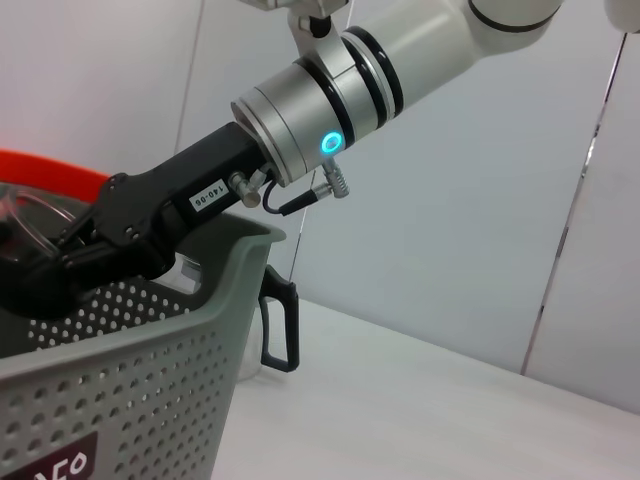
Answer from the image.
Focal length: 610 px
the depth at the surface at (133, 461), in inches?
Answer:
approximately 11.3 in
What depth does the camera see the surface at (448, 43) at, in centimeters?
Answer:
approximately 37.4 cm
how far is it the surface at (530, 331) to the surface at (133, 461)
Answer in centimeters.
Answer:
approximately 71.5 cm
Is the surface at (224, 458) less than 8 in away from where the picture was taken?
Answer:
no
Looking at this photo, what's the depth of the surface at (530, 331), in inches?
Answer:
approximately 34.7 in
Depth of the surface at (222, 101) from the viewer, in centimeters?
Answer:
approximately 69.2 cm
